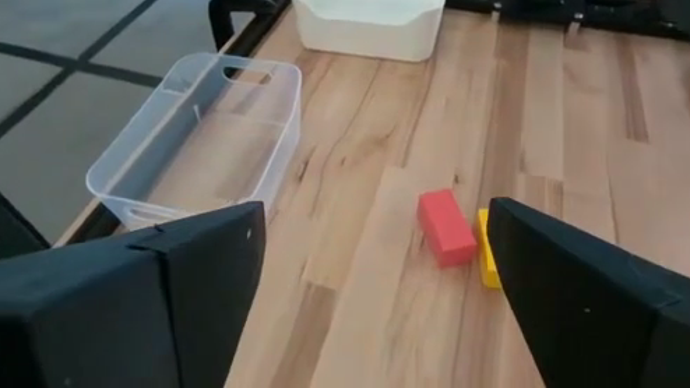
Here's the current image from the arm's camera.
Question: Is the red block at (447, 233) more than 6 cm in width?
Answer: nope

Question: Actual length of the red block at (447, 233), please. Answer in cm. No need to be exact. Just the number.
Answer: 7

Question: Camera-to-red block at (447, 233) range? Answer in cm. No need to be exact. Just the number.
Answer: 38

